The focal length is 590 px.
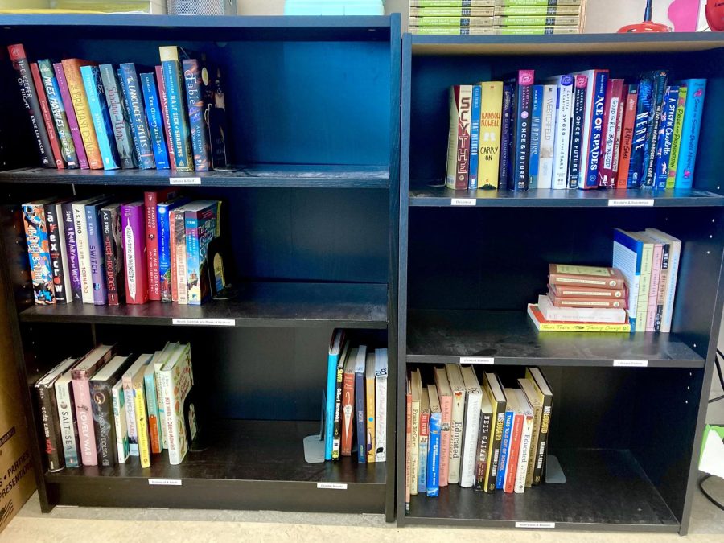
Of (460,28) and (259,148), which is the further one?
(259,148)

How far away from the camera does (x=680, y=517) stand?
5.50 ft

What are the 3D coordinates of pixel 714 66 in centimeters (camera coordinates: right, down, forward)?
(90, -52, 151)

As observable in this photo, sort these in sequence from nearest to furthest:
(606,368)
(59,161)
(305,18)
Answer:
(305,18), (59,161), (606,368)

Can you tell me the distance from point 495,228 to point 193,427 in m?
1.16

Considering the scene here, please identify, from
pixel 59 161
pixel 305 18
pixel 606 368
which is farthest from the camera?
pixel 606 368

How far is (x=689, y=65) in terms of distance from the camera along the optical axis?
64.2 inches

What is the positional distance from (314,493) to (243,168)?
0.98 m

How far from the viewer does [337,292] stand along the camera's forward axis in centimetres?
184

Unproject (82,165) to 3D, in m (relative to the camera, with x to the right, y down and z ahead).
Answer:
(-0.78, -0.30, 1.67)

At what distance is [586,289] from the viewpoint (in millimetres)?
1703

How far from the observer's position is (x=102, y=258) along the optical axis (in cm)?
170

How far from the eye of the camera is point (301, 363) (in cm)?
201

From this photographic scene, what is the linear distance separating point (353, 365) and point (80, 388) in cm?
80

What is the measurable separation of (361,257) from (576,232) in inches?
26.6

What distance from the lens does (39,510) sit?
180 cm

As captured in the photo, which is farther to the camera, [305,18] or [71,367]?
[71,367]

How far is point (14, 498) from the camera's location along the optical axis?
1783 millimetres

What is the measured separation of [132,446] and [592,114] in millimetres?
1647

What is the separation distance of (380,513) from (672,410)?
35.8 inches

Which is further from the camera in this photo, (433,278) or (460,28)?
(433,278)

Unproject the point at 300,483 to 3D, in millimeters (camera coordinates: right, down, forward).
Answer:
(-180, 618, 1735)

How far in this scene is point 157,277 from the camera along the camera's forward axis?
173 cm
